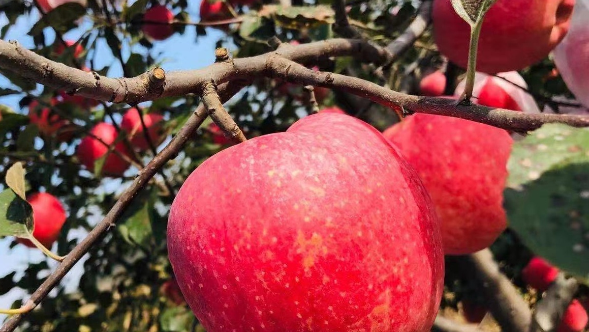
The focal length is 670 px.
What is the maximum extent of the ripe apple at [459, 175]?
=> ~3.0 inches.
